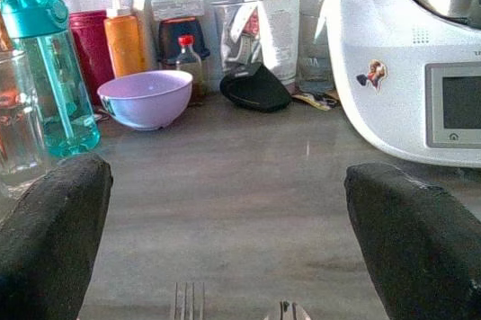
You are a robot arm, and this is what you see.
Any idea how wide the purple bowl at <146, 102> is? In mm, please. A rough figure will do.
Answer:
117
